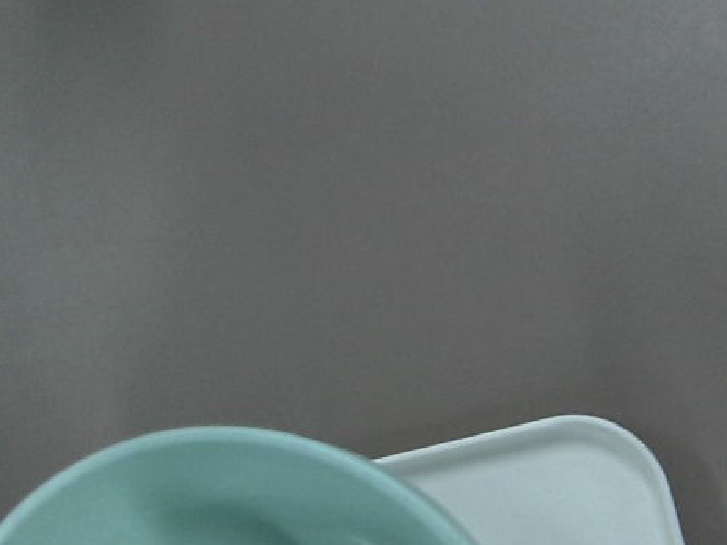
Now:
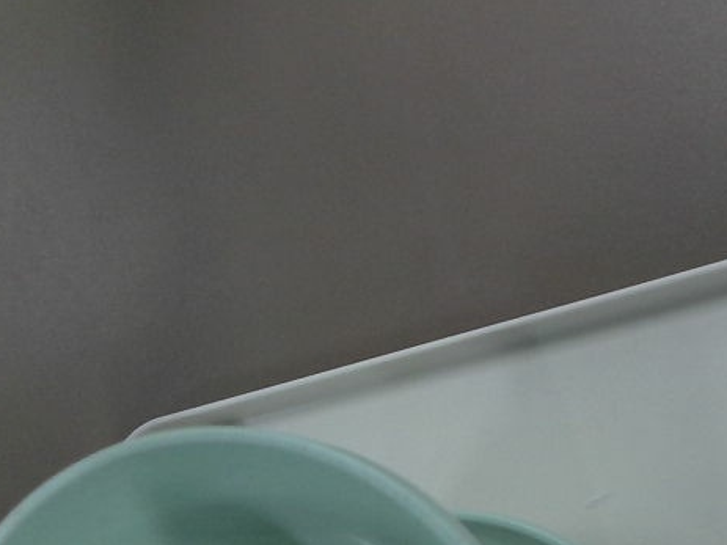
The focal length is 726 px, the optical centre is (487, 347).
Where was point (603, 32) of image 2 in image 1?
[428, 211]
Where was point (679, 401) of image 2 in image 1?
[480, 539]
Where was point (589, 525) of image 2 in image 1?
out of view
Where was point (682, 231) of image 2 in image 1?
[487, 391]
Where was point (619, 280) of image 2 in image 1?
[436, 430]
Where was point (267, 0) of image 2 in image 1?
[145, 155]
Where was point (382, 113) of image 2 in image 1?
[242, 267]
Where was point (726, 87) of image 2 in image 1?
[526, 268]
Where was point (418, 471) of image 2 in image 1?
out of view
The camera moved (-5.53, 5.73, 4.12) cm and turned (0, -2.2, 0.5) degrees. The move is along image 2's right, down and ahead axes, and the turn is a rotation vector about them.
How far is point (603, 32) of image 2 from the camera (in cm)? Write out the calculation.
Same point in image 1: (428, 211)
Lens distortion: small
Without the rotation = (428, 211) rotated by (0, 2.2, -0.5) degrees = (455, 212)
Parallax in y = 212 − 32 = 180 px
Pixels from centre = 212 − 347 = -135 px
Depth = (focal length × move down − pixels from centre × move ahead) / parallax = (726 × 5.73 − (-135) × 4.12) / 180 = (4159.98 − (-556.2)) / 180 = 4716.18 / 180 = 26.2 cm
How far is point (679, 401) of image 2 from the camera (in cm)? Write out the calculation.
Same point in image 1: (480, 539)
Lens distortion: small
Without the rotation = (480, 539) rotated by (0, 2.2, -0.5) degrees = (510, 539)
Parallax in x = 510 − 679 = -169 px
Pixels from centre = 510 − 487 = 23 px
Depth = (focal length × move right − pixels from centre × move ahead) / parallax = (726 × (-5.53) − 23 × 4.12) / (-169) = (-4014.78 − 94.76) / (-169) = -4109.54 / (-169) = 24.3 cm
